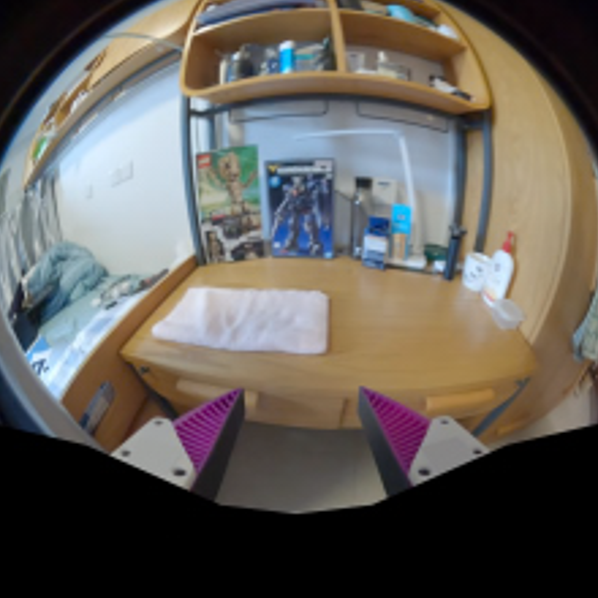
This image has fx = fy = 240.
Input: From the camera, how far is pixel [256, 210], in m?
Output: 0.688 metres
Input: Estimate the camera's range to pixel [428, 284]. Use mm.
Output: 595 millimetres
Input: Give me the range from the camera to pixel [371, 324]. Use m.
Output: 0.460 metres
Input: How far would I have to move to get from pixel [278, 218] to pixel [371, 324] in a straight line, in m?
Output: 0.417 metres
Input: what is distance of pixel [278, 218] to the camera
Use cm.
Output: 67.9 centimetres
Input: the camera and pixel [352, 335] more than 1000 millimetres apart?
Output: no
